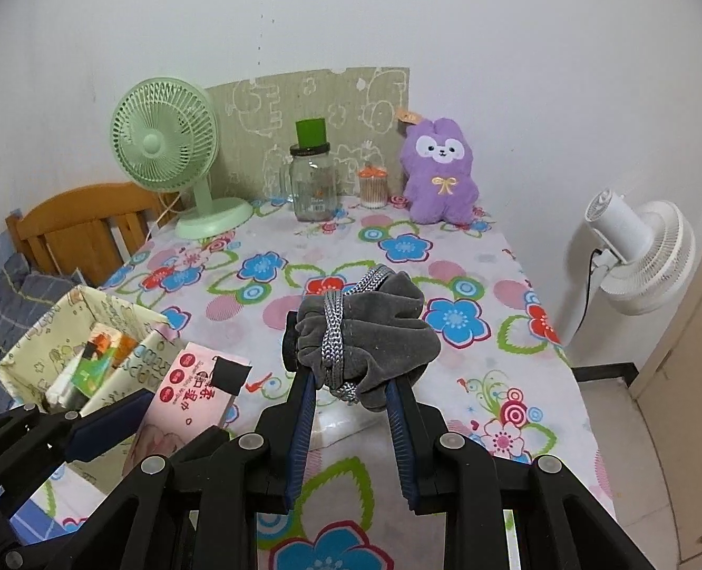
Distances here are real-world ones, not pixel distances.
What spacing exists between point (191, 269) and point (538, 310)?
1.721ft

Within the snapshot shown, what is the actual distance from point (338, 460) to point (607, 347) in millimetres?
1209

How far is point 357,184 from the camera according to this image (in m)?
0.698

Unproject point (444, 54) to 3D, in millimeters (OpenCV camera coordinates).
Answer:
(185, -463, 511)

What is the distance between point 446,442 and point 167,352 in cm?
24.3

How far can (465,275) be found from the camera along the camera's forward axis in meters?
0.439

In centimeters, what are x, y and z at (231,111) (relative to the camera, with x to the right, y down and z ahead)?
(-26.4, -38.6, 61.2)

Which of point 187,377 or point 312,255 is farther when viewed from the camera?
point 312,255

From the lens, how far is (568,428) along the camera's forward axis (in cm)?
23.2

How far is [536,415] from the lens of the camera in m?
0.250

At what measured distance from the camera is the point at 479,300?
1.280 feet

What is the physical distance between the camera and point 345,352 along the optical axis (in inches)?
4.66

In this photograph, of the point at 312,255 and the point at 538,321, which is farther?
the point at 312,255

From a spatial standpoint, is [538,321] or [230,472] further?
[538,321]

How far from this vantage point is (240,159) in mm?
680

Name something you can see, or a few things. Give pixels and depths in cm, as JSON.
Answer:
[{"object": "grey drawstring pouch", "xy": [379, 336], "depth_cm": 11.9}]

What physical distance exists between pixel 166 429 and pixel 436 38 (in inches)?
28.21

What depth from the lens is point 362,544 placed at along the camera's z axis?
0.177 metres
